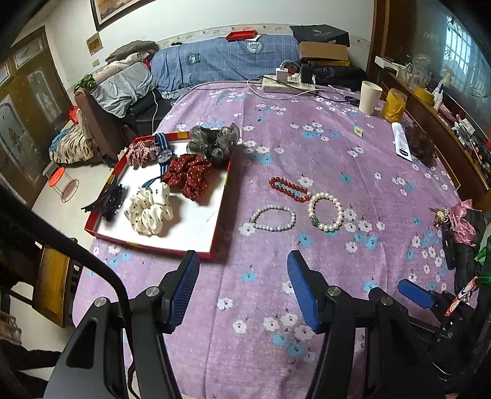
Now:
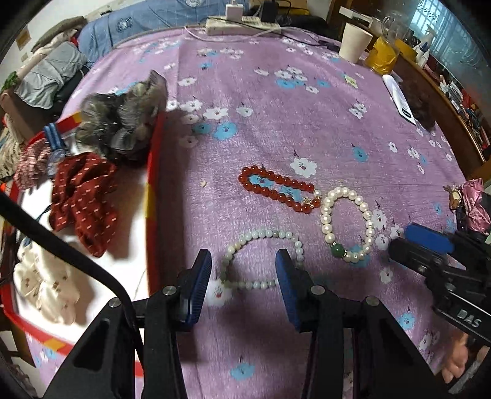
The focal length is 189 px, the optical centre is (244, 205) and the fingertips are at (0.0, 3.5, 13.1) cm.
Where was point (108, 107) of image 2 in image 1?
[207, 135]
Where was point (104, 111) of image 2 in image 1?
[205, 137]
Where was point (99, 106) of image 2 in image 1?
[202, 133]
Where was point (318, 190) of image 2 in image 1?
[310, 192]
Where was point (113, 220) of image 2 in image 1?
[205, 186]
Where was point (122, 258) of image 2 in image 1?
[204, 205]
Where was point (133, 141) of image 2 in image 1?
[222, 155]
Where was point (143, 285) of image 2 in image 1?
[213, 217]
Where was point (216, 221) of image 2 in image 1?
[255, 199]
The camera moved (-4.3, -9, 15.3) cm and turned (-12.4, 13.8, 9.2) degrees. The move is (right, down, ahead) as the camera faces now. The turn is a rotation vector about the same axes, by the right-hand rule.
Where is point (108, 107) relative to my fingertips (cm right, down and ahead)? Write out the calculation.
In image 1: (207, 135)
Lens distortion: too large to triangulate
Depth by eye ~ 12.4 cm
Right of the camera ~ -12.7 cm
Down from the camera ~ -9.2 cm
From the fingertips = (right, down, depth) - fingertips = (-12.7, -9.2, 12.4) - (0.0, 3.5, 13.1) = (-12.7, -12.7, -0.7) cm
If I closed now, would that point be between the fingertips? no
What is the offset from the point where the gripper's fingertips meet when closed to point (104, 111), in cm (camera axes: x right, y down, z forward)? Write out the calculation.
In image 1: (205, 137)
Lens distortion: too large to triangulate
Depth by eye ~ 12.2 cm
Right of the camera ~ -12.9 cm
Down from the camera ~ -8.7 cm
From the fingertips = (right, down, depth) - fingertips = (-12.9, -8.7, 12.2) - (0.0, 3.5, 13.1) = (-12.9, -12.2, -0.9) cm
If I closed now, would that point be between the fingertips? no
